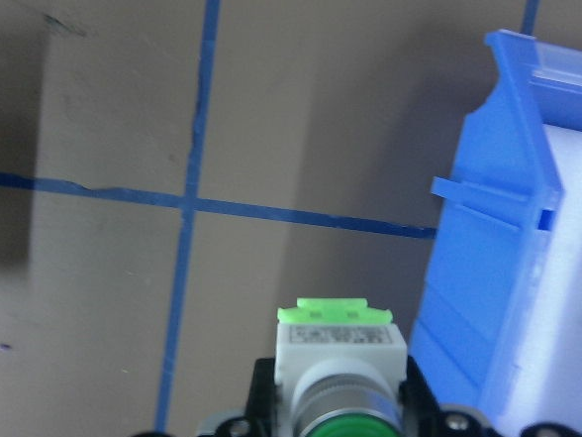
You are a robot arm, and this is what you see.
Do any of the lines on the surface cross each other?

Yes, they do.

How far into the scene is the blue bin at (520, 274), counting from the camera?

9.8 inches

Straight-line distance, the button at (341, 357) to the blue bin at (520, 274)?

5.9 inches

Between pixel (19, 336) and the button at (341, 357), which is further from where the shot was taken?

pixel (19, 336)

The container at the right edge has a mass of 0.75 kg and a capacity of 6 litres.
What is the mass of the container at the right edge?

0.75 kg

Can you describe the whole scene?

The camera looks down on a grey-brown surface where blue lines form a grid. A blue bin with a pale interior is on the right, partly out of view. At the bottom, between dark gripper parts, is a white object with a bright green piece on top and a round green face in a metallic ring.

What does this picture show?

A white object with green parts sits at the gripper above a grey surface marked with blue lines, with a blue bin to the right.

